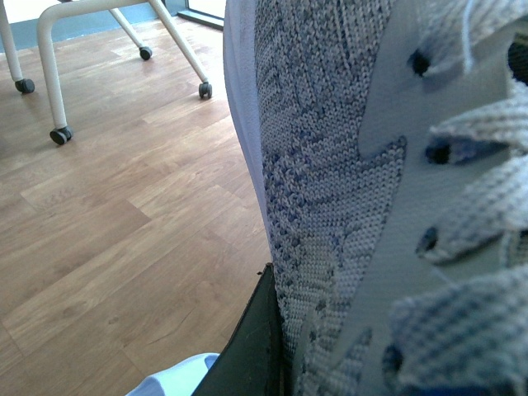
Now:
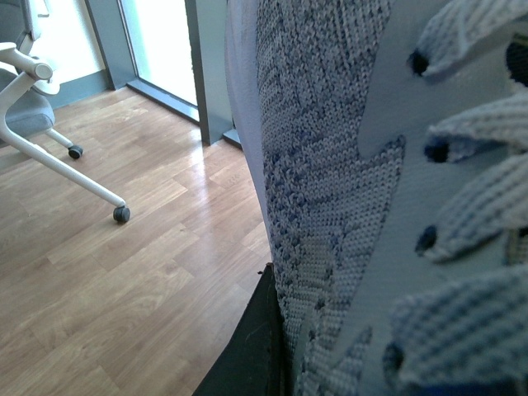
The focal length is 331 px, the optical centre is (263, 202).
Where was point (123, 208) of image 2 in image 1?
hidden
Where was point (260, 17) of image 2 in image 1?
moved
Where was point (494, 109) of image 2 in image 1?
moved
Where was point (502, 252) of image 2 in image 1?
on the gripper
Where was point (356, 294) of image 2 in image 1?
on the gripper
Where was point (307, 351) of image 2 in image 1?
on the gripper
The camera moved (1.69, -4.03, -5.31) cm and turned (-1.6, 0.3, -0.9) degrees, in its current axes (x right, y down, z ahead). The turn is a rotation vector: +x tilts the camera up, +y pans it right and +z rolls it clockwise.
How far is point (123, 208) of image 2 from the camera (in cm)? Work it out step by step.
Same point in image 1: hidden, so can't triangulate
Depth ≈ 106.8 cm
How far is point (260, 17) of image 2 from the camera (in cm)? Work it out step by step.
Same point in image 1: it moved, so can't triangulate
Depth ≈ 8.1 cm
